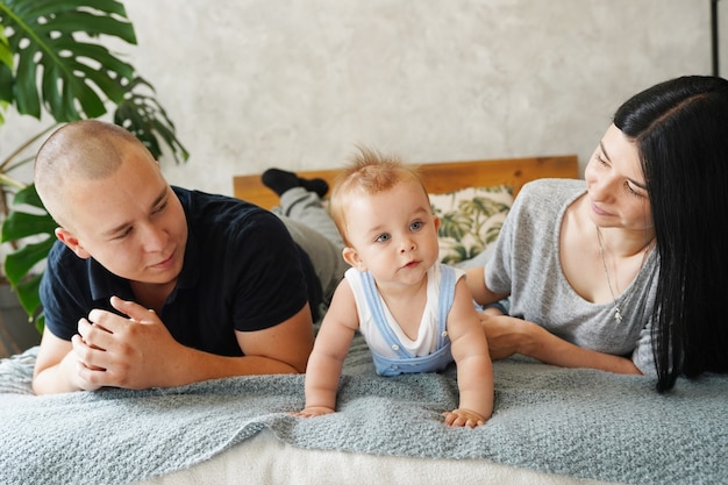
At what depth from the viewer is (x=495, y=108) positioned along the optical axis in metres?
2.92

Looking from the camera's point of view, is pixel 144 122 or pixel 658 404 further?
pixel 144 122

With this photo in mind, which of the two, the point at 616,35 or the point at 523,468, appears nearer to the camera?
the point at 523,468

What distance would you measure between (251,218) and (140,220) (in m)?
0.24

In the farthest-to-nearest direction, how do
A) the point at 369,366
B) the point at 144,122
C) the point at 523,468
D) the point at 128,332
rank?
the point at 144,122 > the point at 369,366 > the point at 128,332 > the point at 523,468

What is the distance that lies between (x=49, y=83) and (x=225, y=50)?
97 cm

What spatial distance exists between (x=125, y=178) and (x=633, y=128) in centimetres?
88

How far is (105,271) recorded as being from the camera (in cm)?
139

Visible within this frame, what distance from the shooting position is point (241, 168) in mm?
3066

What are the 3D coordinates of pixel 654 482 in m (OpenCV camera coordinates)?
(0.42, 0.34, 1.03)

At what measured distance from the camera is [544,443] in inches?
42.0

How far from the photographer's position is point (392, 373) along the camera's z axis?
1.41 m

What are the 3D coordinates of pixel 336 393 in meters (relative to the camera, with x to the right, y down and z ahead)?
(-0.05, 0.28, 1.33)

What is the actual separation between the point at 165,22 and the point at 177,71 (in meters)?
0.20

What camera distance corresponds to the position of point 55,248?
1482mm

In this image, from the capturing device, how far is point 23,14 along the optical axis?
2.09 meters

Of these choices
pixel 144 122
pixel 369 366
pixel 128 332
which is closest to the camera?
pixel 128 332

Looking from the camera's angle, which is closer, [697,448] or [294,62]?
[697,448]

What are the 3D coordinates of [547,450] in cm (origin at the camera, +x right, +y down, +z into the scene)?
(27, 31, 106)

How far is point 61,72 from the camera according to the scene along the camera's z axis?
7.02 ft

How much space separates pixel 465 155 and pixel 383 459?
2.05 meters

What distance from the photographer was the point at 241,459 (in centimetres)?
111

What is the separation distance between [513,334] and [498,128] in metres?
1.63
